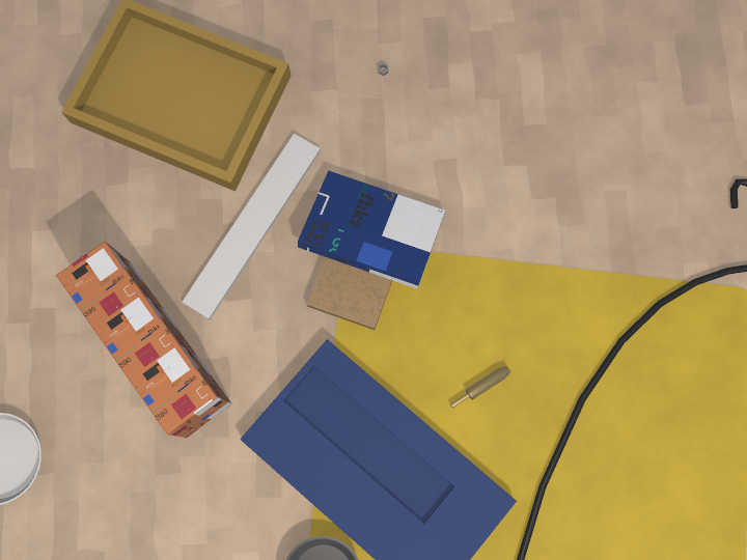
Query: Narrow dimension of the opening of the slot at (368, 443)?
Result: Approximately 3.9 centimetres
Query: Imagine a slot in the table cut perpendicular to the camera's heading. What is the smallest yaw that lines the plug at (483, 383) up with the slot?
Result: Approximately 33 deg
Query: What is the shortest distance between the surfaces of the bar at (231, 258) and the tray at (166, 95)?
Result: Approximately 1.8 centimetres
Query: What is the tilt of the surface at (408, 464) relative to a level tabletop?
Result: Approximately 0 deg
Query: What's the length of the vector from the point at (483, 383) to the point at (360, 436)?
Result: Approximately 11.5 centimetres
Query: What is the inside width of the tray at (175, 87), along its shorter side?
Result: Approximately 10.7 centimetres
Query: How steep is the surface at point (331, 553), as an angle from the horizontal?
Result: Approximately 1 deg
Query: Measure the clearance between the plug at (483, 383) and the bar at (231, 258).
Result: Approximately 21.8 centimetres
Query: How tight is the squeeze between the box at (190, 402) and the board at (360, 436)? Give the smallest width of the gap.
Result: Approximately 2.8 centimetres
